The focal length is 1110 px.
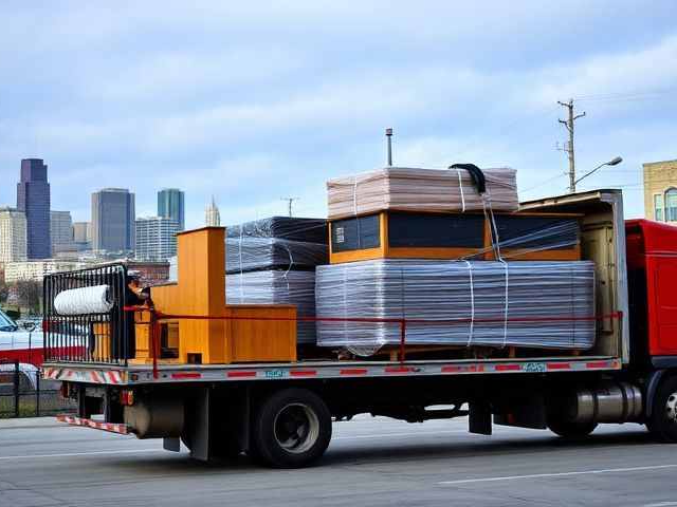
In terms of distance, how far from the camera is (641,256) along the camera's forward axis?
15.9 m

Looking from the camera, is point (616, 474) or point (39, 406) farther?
point (39, 406)

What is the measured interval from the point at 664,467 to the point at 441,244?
3.78 m

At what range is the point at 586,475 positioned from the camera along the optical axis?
40.2ft

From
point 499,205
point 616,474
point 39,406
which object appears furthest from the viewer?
point 39,406

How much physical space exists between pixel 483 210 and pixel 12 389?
12358mm

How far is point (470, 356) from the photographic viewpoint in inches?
571

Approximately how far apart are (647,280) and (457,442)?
3759 millimetres

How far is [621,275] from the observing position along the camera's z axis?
1524cm

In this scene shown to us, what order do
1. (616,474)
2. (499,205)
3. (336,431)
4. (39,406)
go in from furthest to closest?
(39,406), (336,431), (499,205), (616,474)

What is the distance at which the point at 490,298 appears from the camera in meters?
14.2

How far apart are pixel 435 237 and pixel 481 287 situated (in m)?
0.89

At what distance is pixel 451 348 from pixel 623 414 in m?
2.98

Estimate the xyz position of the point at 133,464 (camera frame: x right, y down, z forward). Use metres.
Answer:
(-2.60, 2.68, 14.03)

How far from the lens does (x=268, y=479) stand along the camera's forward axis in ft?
39.8

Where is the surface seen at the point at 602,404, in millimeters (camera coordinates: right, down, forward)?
(3624, 2070, 15249)

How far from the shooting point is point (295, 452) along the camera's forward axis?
1298 cm

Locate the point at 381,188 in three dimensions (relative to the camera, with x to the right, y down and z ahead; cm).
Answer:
(53, -80, 1370)

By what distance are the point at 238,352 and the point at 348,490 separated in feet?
8.01

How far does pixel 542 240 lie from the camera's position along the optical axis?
1495cm

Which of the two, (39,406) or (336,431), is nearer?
(336,431)

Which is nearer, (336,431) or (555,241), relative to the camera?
(555,241)

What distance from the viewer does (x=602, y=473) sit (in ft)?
40.8
